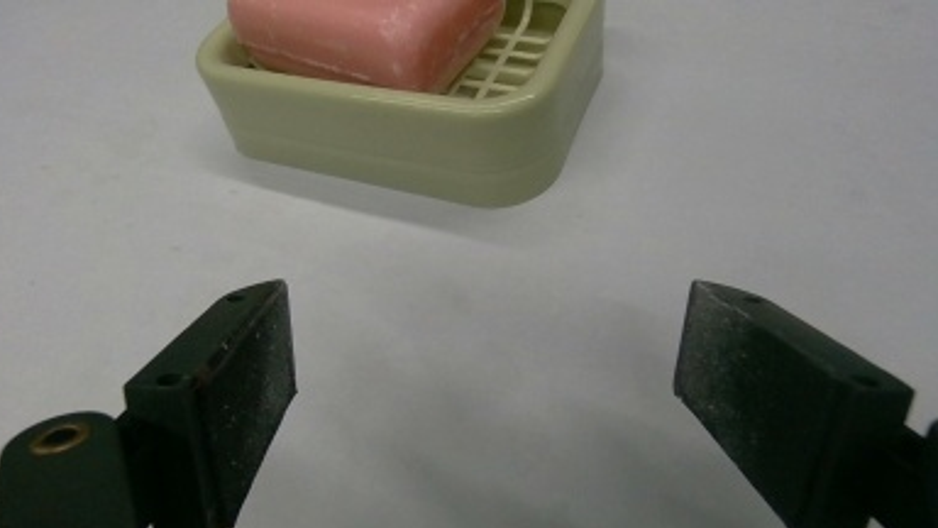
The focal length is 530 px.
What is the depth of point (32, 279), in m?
0.17
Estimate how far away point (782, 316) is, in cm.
8.2
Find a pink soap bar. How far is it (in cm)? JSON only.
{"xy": [389, 42], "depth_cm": 14.4}
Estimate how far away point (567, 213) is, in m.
0.15
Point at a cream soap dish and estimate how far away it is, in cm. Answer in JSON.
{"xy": [470, 145], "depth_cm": 14.2}
